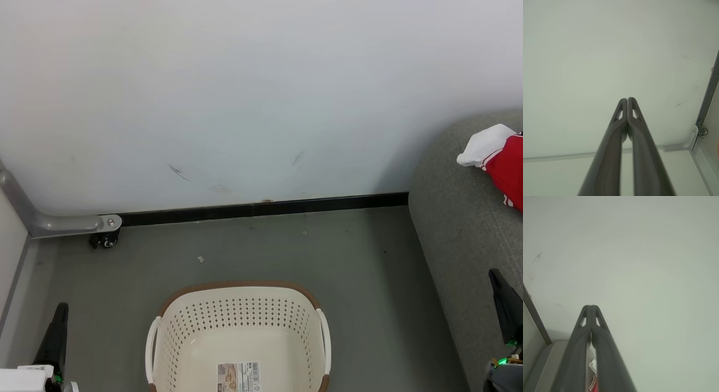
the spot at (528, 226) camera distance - 0.43 metres
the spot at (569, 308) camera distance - 0.65 metres
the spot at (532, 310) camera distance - 0.66 metres
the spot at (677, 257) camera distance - 0.49 metres
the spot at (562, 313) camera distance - 0.68 metres
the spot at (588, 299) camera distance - 0.62 metres
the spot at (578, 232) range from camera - 0.46 metres
